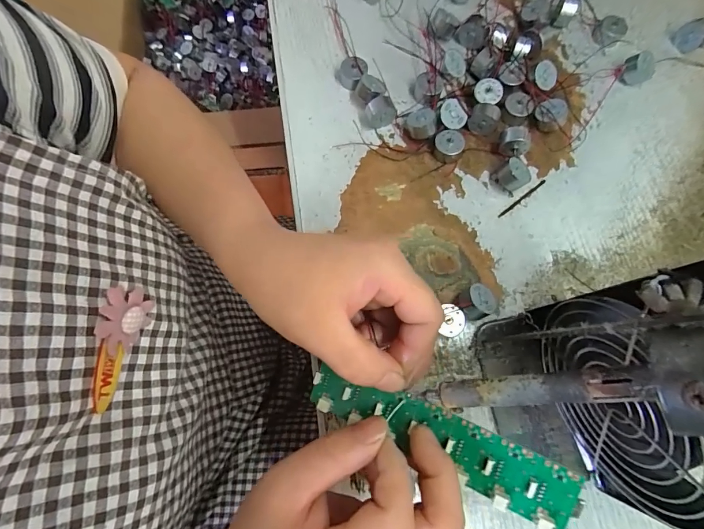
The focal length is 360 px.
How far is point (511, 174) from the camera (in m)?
0.28
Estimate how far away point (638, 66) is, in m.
0.30
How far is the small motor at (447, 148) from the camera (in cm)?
29.4
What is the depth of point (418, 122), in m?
0.29
